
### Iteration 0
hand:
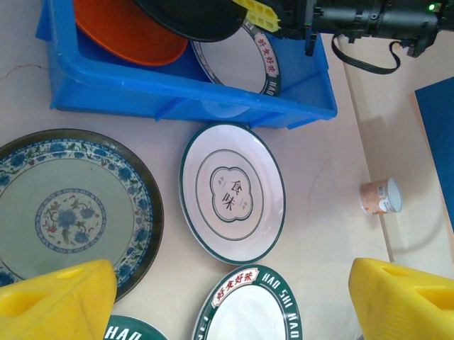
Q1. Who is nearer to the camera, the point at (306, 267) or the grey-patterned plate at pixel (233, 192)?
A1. The grey-patterned plate at pixel (233, 192)


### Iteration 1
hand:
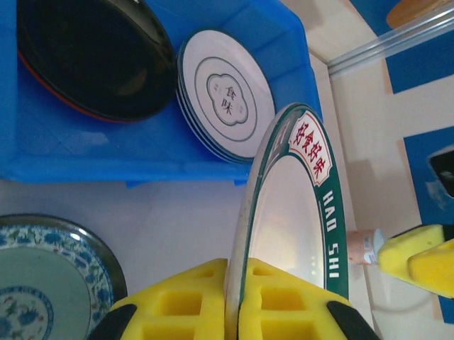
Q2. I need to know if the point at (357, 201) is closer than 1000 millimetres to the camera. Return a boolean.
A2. True

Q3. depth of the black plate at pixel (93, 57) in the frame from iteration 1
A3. 243 millimetres

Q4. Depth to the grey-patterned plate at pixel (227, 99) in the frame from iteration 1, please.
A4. 364 millimetres

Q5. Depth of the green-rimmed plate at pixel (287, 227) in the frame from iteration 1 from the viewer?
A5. 161 millimetres

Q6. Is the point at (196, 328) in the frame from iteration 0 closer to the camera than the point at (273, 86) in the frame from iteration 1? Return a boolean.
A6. True

